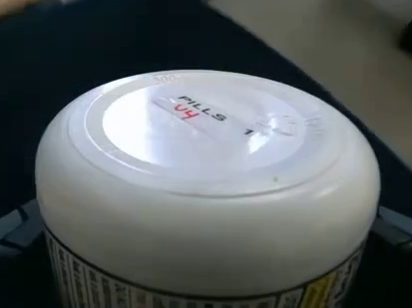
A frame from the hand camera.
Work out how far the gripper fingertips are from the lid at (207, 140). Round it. About 5 centimetres.
